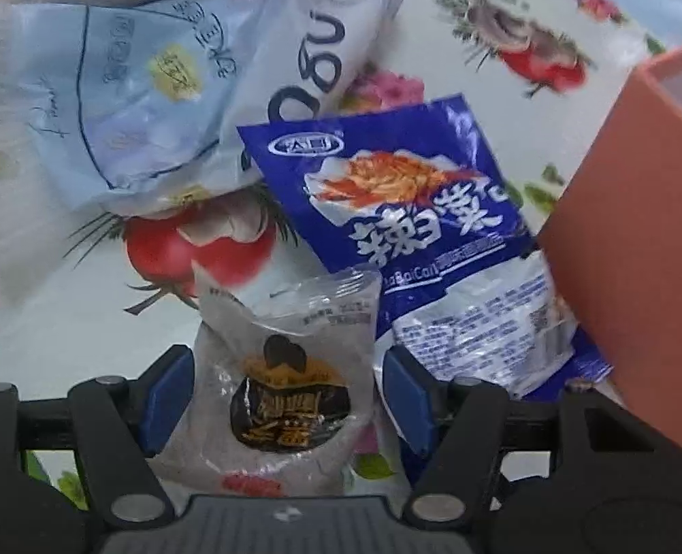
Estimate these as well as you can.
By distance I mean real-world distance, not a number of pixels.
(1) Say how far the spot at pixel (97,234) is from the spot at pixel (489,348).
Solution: roughly 173 mm
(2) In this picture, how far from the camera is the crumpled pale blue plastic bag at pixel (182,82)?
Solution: I'd estimate 229 mm.
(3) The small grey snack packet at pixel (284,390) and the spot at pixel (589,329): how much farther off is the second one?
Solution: Something like 46 mm.
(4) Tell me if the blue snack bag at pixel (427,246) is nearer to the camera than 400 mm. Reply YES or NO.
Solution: YES
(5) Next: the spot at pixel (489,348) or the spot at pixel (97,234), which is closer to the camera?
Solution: the spot at pixel (489,348)
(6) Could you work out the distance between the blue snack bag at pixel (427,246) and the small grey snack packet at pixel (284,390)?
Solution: Around 73 mm, point to point.
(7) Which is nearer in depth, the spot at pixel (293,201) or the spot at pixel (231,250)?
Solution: It's the spot at pixel (293,201).
